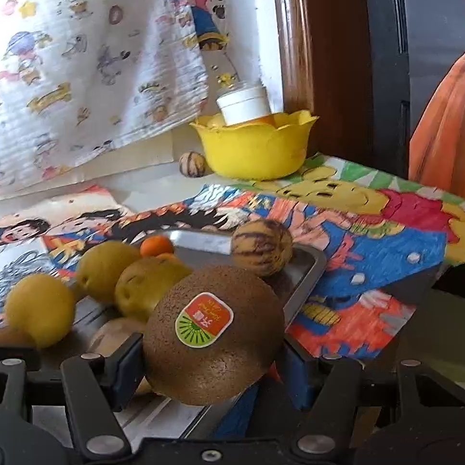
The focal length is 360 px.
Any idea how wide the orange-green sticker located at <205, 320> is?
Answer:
1.9 cm
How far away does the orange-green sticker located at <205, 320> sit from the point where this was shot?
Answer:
11.6 cm
